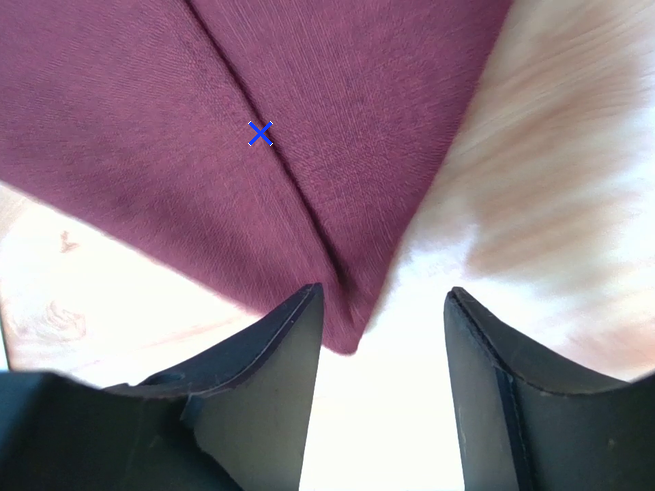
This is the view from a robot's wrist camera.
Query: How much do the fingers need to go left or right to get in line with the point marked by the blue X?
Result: 46 millimeters to the left
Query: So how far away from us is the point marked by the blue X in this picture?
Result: Roughly 167 millimeters
